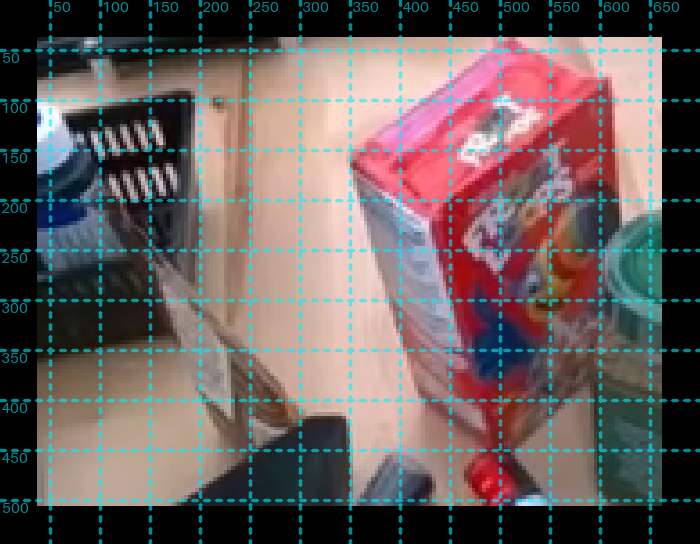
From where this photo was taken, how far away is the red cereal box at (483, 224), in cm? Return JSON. {"value_cm": 29.0}
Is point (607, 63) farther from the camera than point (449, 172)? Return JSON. {"value": true}
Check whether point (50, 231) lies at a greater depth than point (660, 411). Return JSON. {"value": true}
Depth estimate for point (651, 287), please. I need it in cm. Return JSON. {"value_cm": 25.3}
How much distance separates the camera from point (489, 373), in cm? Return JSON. {"value_cm": 32.3}
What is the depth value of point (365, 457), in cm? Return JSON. {"value_cm": 36.4}
